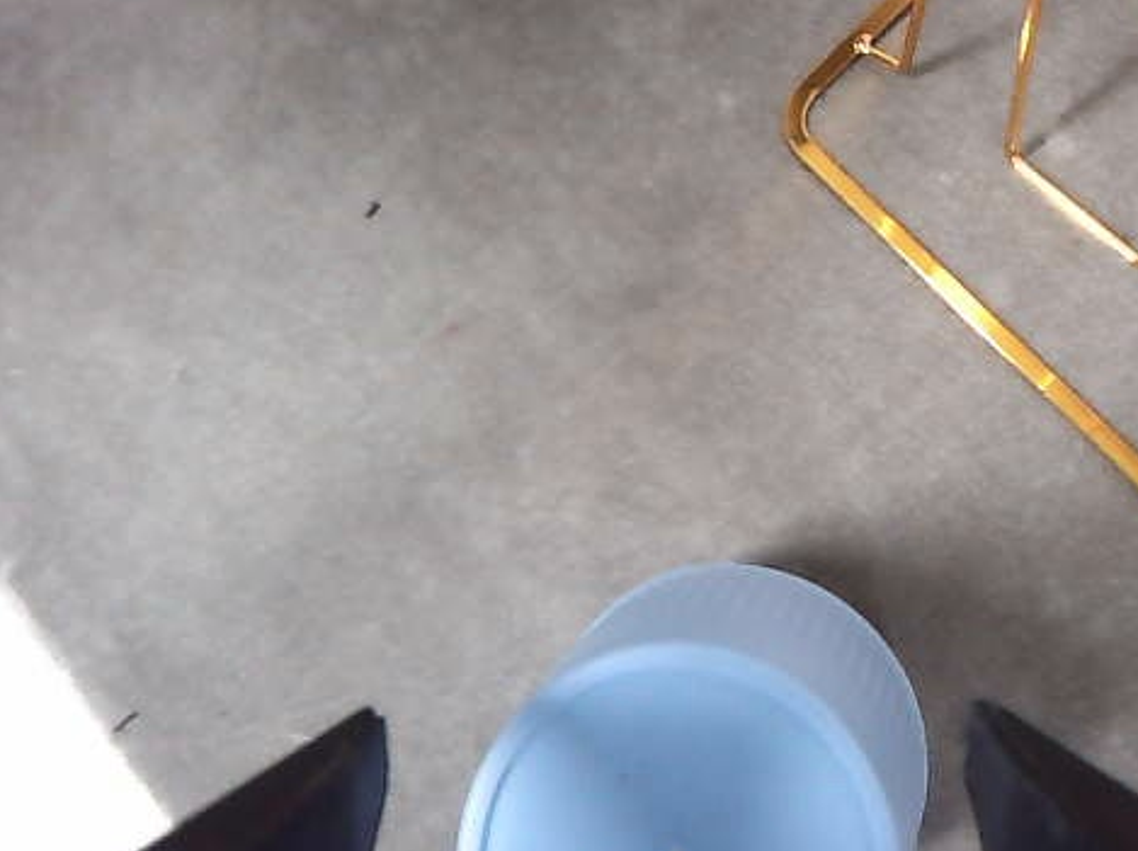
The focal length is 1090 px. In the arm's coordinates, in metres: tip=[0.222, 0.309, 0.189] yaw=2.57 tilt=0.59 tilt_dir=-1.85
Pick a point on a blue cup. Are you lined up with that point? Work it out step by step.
Blue cup: pixel (687, 835)
Going straight down, the gripper lands at: (717, 731)
Error right in the image ≈ -0.004 m
Error up in the image ≈ -0.014 m
Image right, in the arm's axes = (cos(yaw), sin(yaw)) = (cos(2.57), sin(2.57)) = (-0.841, 0.541)
Image up, in the arm's axes = (-sin(yaw), cos(yaw)) = (-0.541, -0.841)
Move = error right × image right + error up × image up = -0.004 × (-0.841, 0.541) + (-0.014) × (-0.541, -0.841) = (0.011, 0.010) m
Target = tip + move = (0.222, 0.309) + (0.011, 0.010) = (0.233, 0.319) m
Distance to move = √(0.011² + 0.010²) = 0.015 m
Lined up (within 0.02 m)? 0.015 < 0.02, so yes
